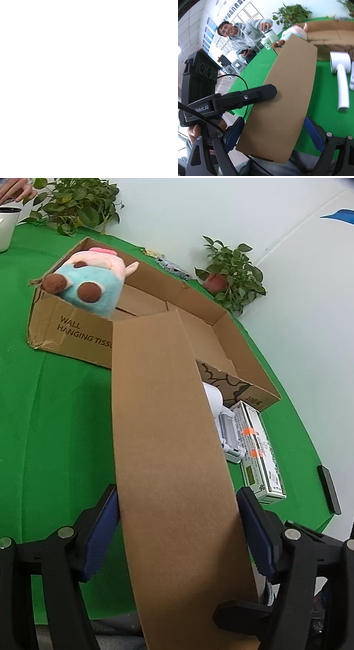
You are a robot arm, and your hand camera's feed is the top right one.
[request] Give me the depth of pixel x=232, y=38. (Unit: centimetres)
[reply] ~98.5 cm
[request] In terms of distance from the camera, does pixel x=256, y=30 exceed pixel x=227, y=62? Write 1 for yes and 0 for no.
[reply] 0
[request] Has pixel x=297, y=49 got more than 10 cm of space between it and the camera? Write 1 for yes and 0 for no.
[reply] 1
[request] which one closer to camera, pixel x=323, y=53 or pixel x=329, y=94?
[reply] pixel x=329, y=94
[request] Could you work out the distance between pixel x=329, y=94 and pixel x=323, y=53 (centimetres)?
[reply] ~14.8 cm
